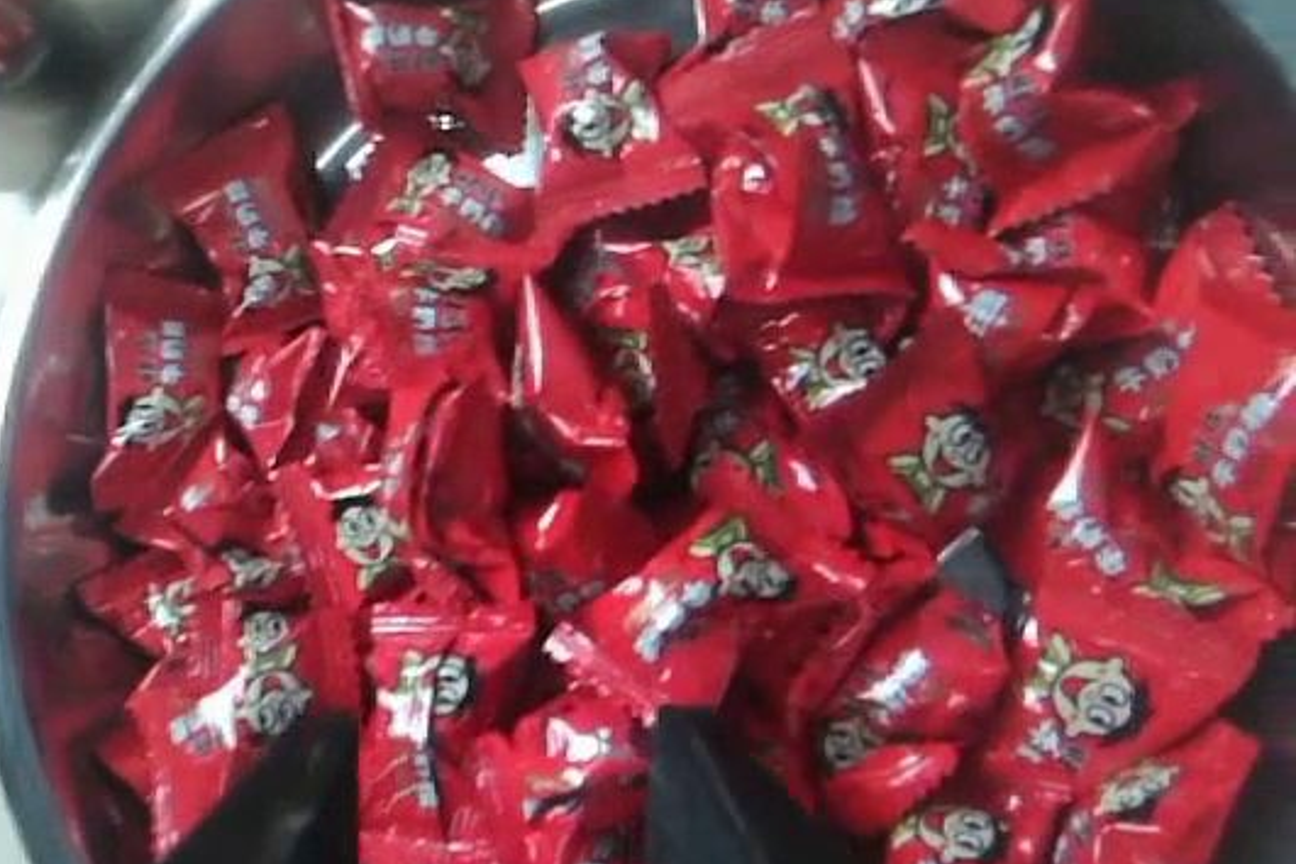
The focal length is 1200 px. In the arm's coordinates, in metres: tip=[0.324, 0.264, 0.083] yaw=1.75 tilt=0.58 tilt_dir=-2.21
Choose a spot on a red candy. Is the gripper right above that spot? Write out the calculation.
Red candy: at (421, 64)
Where the gripper would land: (695, 701)
Error right in the image ≈ -0.052 m
Error up in the image ≈ 0.110 m
Image right, in the arm's axes = (cos(yaw), sin(yaw)) = (cos(1.75), sin(1.75)) = (-0.178, 0.984)
Image up, in the arm's axes = (-sin(yaw), cos(yaw)) = (-0.984, -0.178)
Move = error right × image right + error up × image up = -0.052 × (-0.178, 0.984) + 0.110 × (-0.984, -0.178) = (-0.099, -0.071) m
Target = tip + move = (0.324, 0.264) + (-0.099, -0.071) = (0.225, 0.193) m
Distance to move = √((-0.099)² + (-0.071)²) = 0.122 m
Lined up (within 0.02 m)? 0.122 ≥ 0.02, so no
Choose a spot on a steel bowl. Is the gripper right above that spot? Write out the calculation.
Steel bowl: at (1202, 8)
Where the gripper would land: (695, 701)
Error right in the image ≈ 0.070 m
Error up in the image ≈ 0.098 m
Image right, in the arm's axes = (cos(yaw), sin(yaw)) = (cos(1.75), sin(1.75)) = (-0.178, 0.984)
Image up, in the arm's axes = (-sin(yaw), cos(yaw)) = (-0.984, -0.178)
Move = error right × image right + error up × image up = 0.070 × (-0.178, 0.984) + 0.098 × (-0.984, -0.178) = (-0.109, 0.051) m
Target = tip + move = (0.324, 0.264) + (-0.109, 0.051) = (0.215, 0.315) m
Distance to move = √((-0.109)² + 0.051²) = 0.120 m
Lined up (within 0.02 m)? 0.120 ≥ 0.02, so no
